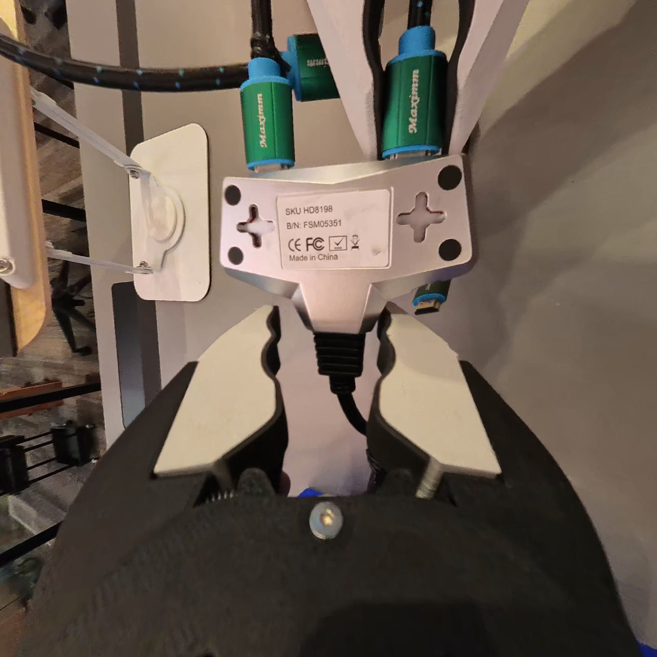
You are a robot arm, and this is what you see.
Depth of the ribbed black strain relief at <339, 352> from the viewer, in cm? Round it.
12 centimeters
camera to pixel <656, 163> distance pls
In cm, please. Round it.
18 centimeters
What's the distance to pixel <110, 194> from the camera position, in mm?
451 millimeters
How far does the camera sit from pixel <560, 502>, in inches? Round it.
2 inches
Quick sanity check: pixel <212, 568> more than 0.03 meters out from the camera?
yep
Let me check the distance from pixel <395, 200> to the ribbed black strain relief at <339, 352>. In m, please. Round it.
0.06 meters
